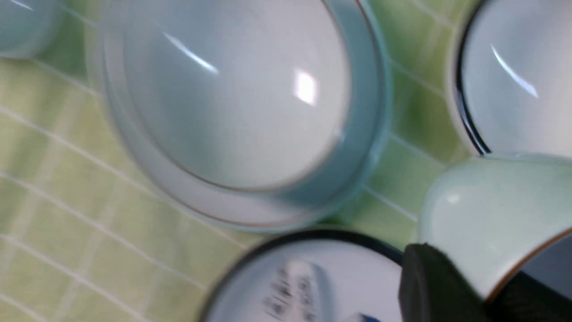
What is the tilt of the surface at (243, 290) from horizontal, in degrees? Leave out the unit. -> 14
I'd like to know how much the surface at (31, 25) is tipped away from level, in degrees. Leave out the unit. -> 7
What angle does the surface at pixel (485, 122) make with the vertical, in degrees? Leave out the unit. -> 64
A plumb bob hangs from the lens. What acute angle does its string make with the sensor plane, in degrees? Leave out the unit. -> 86
